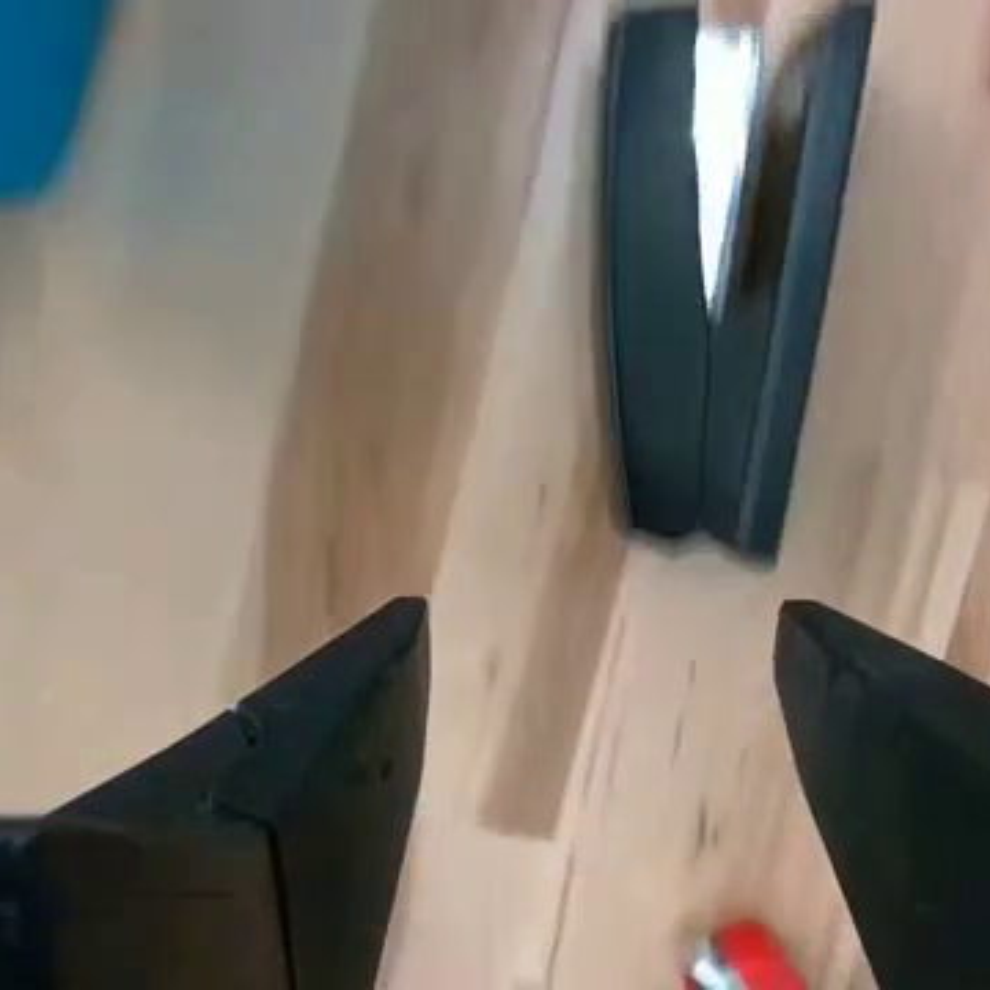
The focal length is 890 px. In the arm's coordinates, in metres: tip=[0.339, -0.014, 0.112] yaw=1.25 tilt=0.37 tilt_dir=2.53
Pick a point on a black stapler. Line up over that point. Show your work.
Black stapler: pixel (724, 262)
Where the gripper would land: (520, 586)
Gap right in the picture ≈ 0.041 m
Gap up in the picture ≈ 0.071 m
Picture right, in the arm's axes = (cos(yaw), sin(yaw)) = (cos(1.25), sin(1.25)) = (0.315, 0.949)
Picture up, in the arm's axes = (-sin(yaw), cos(yaw)) = (-0.949, 0.315)
Move = gap right × picture right + gap up × picture up = 0.041 × (0.315, 0.949) + 0.071 × (-0.949, 0.315) = (-0.054, 0.061) m
New position = tip + move = (0.339, -0.014) + (-0.054, 0.061) = (0.285, 0.047) m
Length of the move = √((-0.054)² + 0.061²) = 0.081 m
Lined up before the move (within 0.02 m)? 0.081 ≥ 0.02, so no
